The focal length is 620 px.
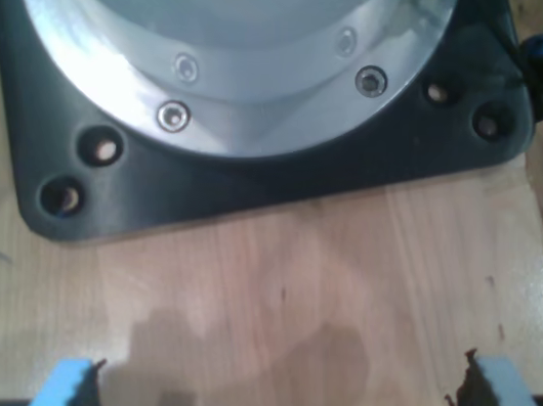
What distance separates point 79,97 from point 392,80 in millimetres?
88

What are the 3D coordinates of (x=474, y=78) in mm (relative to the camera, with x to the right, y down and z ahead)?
(59, -36, 179)

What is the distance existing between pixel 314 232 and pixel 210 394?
0.05m

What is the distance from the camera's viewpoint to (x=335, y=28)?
0.337 feet

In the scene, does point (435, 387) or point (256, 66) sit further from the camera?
point (435, 387)

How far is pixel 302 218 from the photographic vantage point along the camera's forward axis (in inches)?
7.09

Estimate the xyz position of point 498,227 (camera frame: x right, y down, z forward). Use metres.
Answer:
(0.065, 0.007, 0.179)

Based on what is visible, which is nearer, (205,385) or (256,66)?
(256,66)

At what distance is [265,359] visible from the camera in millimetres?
176

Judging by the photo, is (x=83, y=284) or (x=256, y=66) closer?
(x=256, y=66)

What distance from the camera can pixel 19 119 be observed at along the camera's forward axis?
179mm

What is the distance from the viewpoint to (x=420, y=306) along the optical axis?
17.7 cm

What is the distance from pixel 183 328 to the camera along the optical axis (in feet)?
0.58

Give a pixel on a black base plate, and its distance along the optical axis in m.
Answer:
[275,175], 0.163 m

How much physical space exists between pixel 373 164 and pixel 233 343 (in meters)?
0.06

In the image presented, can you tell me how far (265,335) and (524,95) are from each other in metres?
0.10

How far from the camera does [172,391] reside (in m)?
0.18

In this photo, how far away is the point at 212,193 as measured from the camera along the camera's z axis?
6.96 inches
